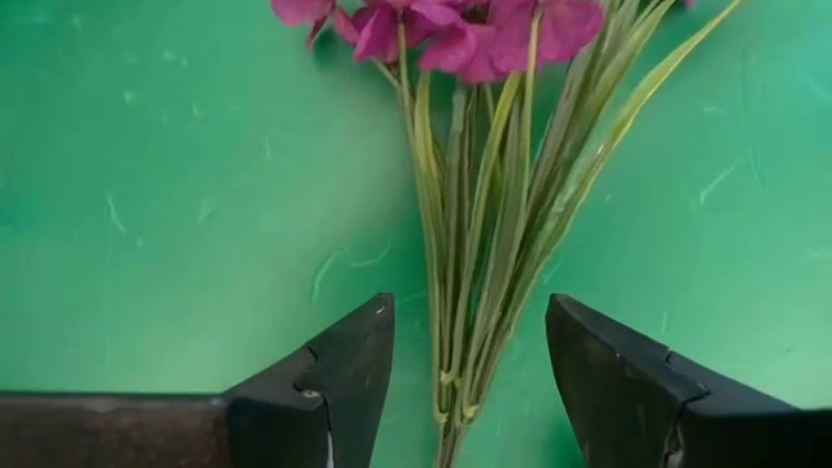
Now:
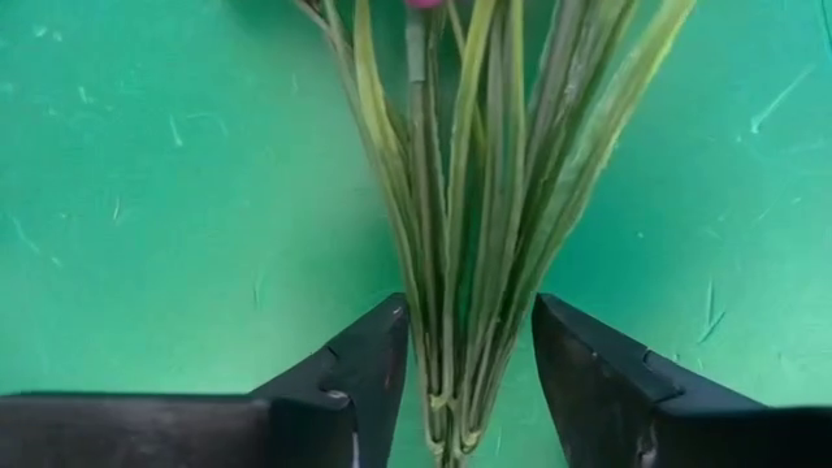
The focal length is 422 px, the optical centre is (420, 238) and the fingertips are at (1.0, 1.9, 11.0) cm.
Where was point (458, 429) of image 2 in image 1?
[460, 403]
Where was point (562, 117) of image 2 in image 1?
[559, 165]
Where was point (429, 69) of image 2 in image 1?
[466, 124]
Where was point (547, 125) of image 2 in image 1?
[548, 170]
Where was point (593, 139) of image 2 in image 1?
[579, 182]
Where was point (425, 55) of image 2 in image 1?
[465, 114]
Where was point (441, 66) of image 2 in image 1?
[475, 124]
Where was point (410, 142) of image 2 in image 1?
[447, 173]
